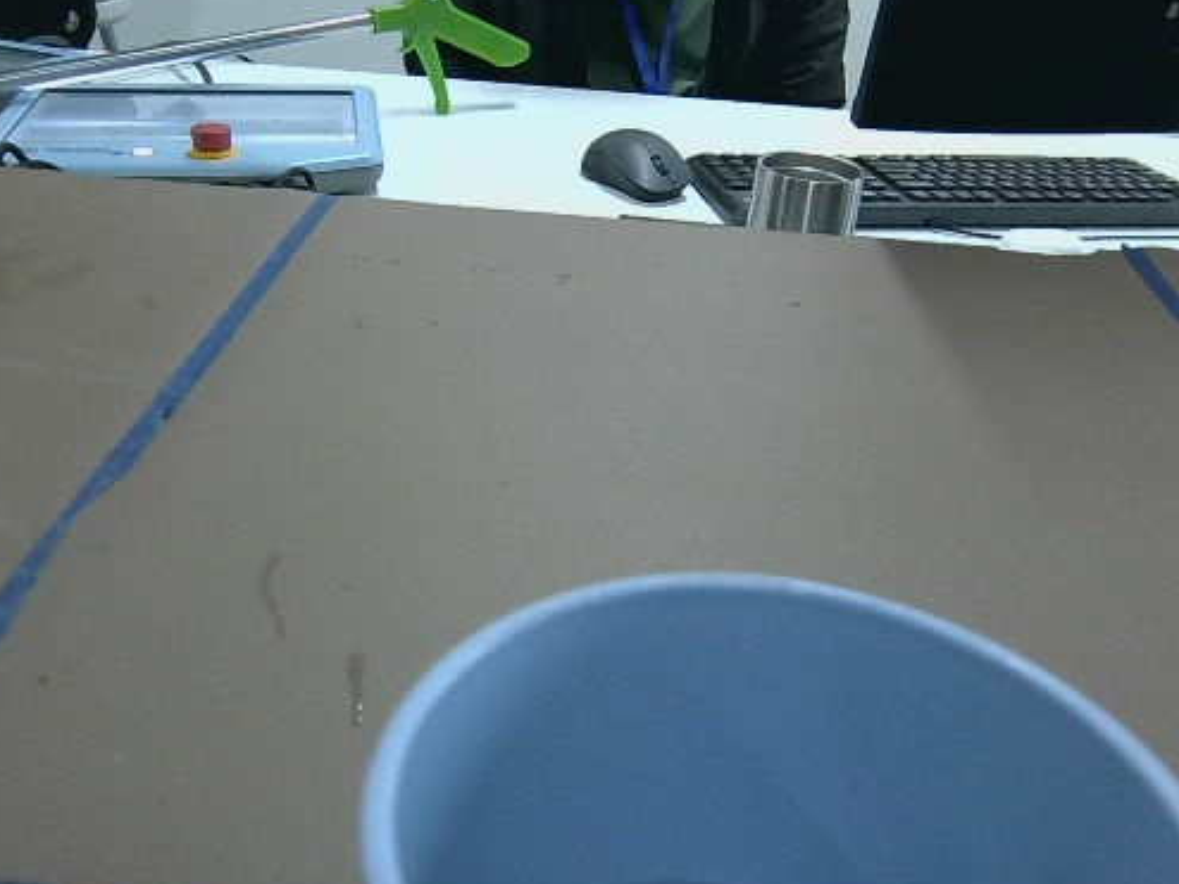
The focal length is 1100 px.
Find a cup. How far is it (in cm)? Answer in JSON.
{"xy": [801, 191], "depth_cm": 57.3}
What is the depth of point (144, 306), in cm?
43.1
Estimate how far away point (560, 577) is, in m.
0.30
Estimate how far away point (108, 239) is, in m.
0.49
